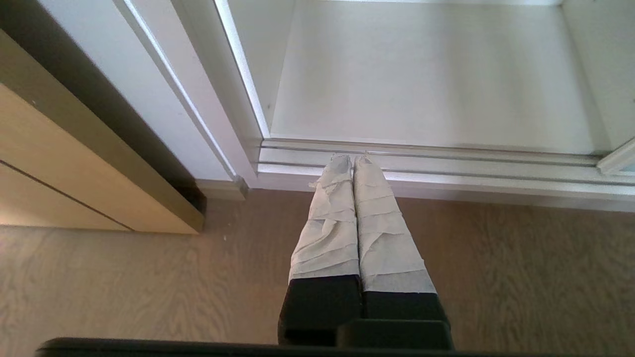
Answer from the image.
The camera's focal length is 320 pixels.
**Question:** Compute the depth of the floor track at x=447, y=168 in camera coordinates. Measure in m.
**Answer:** 0.674 m

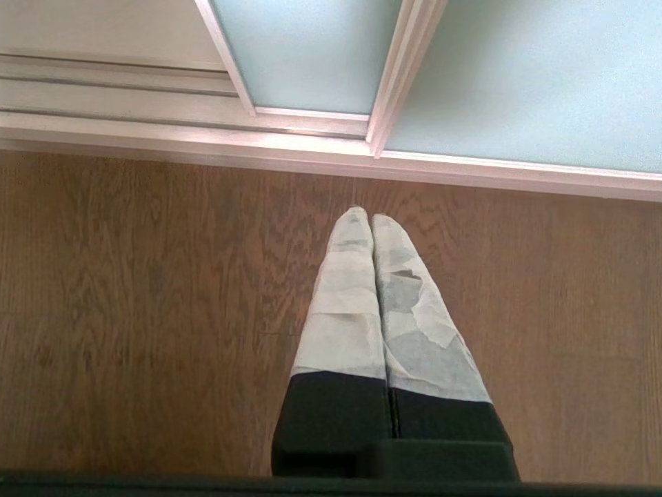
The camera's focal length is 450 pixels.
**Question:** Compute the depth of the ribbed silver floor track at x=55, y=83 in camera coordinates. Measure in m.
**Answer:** 0.512 m

